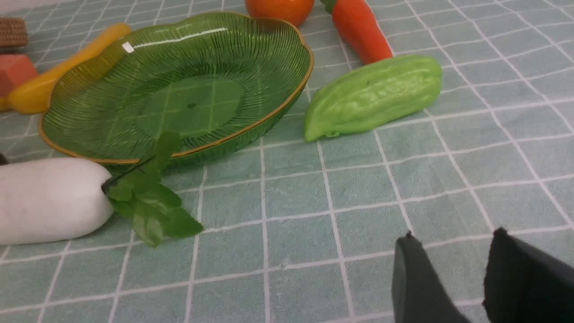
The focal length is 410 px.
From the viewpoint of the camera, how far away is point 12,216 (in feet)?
0.880

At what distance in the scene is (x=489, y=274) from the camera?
109 mm

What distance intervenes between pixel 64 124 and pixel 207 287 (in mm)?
227

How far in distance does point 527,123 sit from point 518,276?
10.59 inches

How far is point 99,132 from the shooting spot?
38.6 cm

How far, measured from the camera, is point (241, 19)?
449 mm

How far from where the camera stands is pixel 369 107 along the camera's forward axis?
0.309 m

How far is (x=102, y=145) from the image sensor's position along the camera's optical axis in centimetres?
37.0

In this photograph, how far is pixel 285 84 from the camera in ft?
1.257

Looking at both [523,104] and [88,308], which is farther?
[523,104]

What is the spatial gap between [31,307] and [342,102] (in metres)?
0.250

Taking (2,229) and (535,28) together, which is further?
(535,28)

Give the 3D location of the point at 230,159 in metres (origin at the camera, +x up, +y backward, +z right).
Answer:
(0.008, -0.335, -0.054)

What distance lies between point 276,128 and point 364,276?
0.162m

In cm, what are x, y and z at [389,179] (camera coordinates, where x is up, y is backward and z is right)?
(-0.8, -29.5, 6.8)

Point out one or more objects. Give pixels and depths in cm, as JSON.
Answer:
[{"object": "gourd", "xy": [374, 94], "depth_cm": 30.9}, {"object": "radish", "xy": [49, 199], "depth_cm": 26.2}]

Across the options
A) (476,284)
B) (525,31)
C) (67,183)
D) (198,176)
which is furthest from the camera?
(525,31)

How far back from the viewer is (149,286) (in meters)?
0.258
